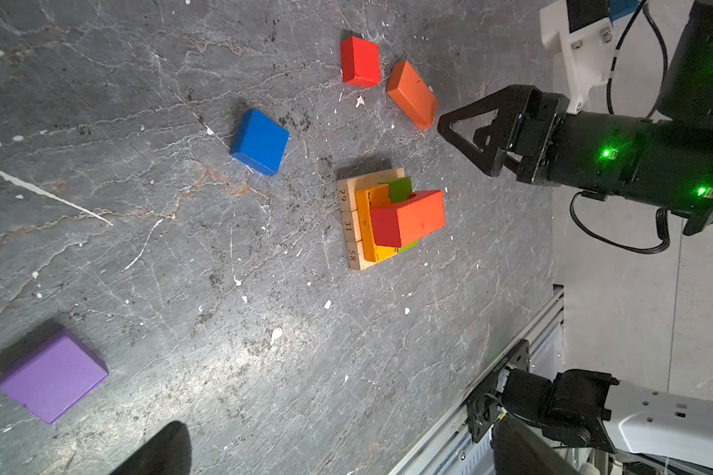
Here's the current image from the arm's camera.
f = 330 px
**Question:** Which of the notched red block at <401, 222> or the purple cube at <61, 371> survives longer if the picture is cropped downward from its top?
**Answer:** the purple cube

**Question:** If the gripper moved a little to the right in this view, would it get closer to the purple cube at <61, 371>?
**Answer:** no

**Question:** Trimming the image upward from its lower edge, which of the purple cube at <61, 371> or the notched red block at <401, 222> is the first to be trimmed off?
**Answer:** the purple cube

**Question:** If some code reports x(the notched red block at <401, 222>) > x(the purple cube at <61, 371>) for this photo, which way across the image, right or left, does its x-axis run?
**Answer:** right

